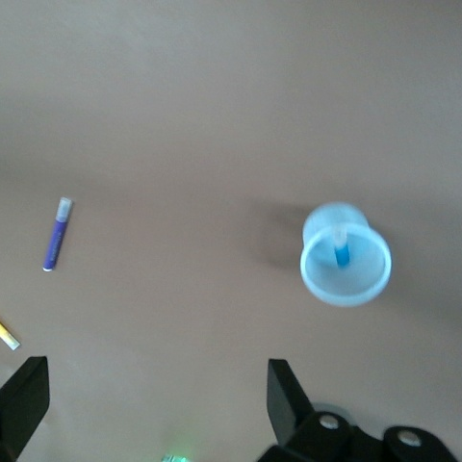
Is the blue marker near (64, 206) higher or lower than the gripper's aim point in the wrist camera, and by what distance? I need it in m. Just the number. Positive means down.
-0.052
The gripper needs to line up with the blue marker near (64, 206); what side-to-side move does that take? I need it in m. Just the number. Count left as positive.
0.168
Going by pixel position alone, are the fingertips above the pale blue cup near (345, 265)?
no
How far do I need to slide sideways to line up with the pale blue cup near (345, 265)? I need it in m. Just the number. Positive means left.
-0.217
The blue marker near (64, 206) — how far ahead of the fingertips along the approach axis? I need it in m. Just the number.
0.408
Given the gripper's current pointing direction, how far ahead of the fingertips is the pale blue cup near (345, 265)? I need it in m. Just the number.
0.308
